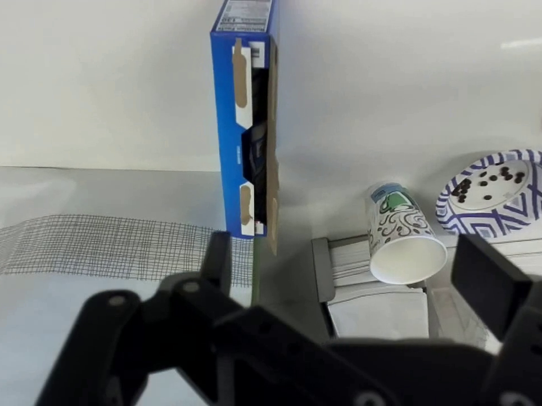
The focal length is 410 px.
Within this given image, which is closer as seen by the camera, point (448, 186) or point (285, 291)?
point (448, 186)

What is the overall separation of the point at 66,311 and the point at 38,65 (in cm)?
25.6

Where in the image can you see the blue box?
(228, 113)

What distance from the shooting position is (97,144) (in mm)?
498

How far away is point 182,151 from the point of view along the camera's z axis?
50.7cm

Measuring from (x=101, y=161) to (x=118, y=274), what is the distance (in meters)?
0.168

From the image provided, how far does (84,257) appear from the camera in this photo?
42.4 cm

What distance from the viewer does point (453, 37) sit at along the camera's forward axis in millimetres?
415

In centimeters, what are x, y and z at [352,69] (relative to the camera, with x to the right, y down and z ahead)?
(8.5, -14.0, 43.5)

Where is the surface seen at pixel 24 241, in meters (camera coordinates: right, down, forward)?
(-0.267, 0.042, 0.443)

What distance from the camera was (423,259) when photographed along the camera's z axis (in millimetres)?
497

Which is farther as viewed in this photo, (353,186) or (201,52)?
(353,186)

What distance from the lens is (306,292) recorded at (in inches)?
25.12

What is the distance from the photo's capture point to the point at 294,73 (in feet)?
1.435

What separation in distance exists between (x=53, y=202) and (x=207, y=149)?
187mm

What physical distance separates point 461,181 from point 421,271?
13.2cm

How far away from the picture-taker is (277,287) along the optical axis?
2.248 ft

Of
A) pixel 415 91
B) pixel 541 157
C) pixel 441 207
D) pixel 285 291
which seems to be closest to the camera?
pixel 415 91
